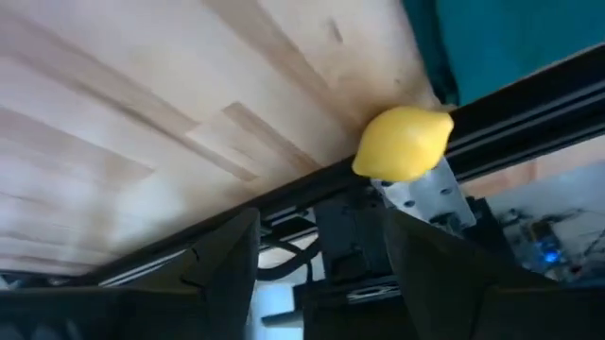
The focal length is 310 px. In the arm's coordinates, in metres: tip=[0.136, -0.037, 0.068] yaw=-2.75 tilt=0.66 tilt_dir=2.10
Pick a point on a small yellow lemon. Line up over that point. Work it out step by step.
Small yellow lemon: at (406, 133)
Going straight down, the gripper lands at: (307, 68)
Offset right in the picture ≈ 0.052 m
Offset up in the picture ≈ -0.027 m
Picture right, in the arm's axes = (cos(yaw), sin(yaw)) = (cos(-2.75), sin(-2.75)) = (-0.924, -0.382)
Picture up, in the arm's axes = (-sin(yaw), cos(yaw)) = (0.382, -0.924)
Move = offset right × picture right + offset up × picture up = 0.052 × (-0.924, -0.382) + (-0.027) × (0.382, -0.924) = (-0.058, 0.005) m
Goal = tip + move = (0.136, -0.037) + (-0.058, 0.005) = (0.078, -0.032) m
Length of the move = √((-0.058)² + 0.005²) = 0.058 m
Lined up already (within 0.02 m)? 0.058 ≥ 0.02, so no
